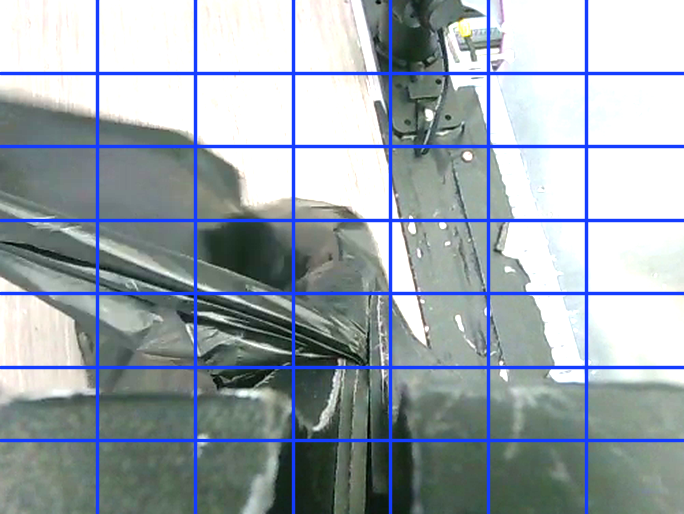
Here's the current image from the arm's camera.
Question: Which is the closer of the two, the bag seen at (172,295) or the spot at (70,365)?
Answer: The bag seen at (172,295).

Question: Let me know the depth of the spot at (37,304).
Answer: 17.4 inches.

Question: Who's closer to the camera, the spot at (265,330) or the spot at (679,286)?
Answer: The spot at (265,330).

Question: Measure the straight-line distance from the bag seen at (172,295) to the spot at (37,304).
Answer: 15.3 inches.

